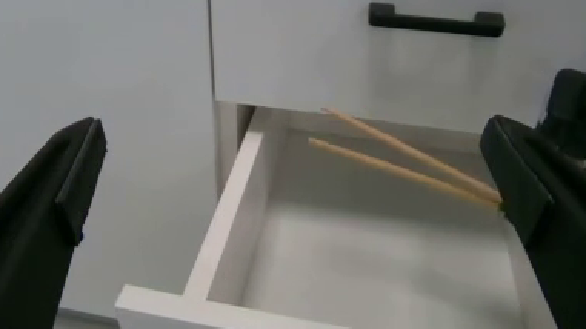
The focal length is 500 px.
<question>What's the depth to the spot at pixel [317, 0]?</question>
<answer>0.419 metres</answer>
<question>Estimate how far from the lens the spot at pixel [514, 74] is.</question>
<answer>0.438 metres</answer>
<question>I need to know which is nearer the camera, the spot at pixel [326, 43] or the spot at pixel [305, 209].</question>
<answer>The spot at pixel [326, 43]</answer>
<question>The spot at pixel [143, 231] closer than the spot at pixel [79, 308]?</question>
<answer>Yes</answer>
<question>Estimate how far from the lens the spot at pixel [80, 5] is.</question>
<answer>0.447 metres</answer>
